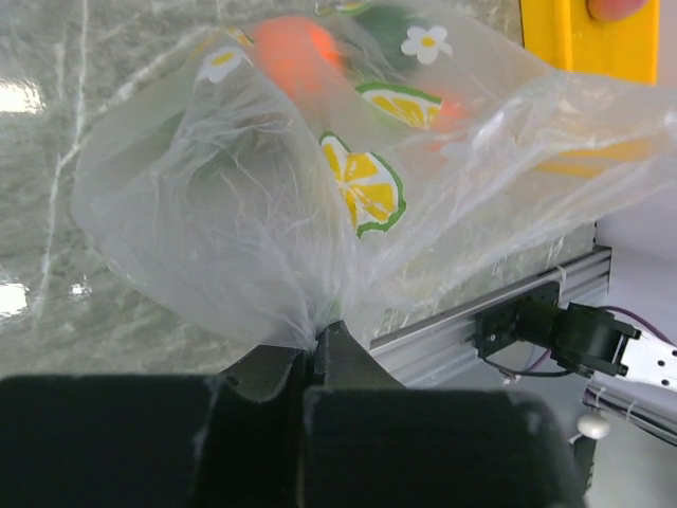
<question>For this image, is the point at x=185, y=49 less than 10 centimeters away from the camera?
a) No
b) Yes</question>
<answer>a)</answer>
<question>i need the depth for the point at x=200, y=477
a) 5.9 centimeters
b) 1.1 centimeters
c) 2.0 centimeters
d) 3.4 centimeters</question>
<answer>d)</answer>
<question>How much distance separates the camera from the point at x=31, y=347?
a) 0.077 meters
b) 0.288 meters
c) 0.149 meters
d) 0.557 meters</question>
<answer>b)</answer>
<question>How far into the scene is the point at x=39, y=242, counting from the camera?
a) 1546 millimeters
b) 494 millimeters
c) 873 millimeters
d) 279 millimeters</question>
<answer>d)</answer>
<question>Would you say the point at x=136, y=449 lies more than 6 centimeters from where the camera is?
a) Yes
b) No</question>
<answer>b)</answer>
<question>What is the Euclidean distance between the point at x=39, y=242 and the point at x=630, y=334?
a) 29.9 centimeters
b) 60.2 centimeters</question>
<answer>b)</answer>
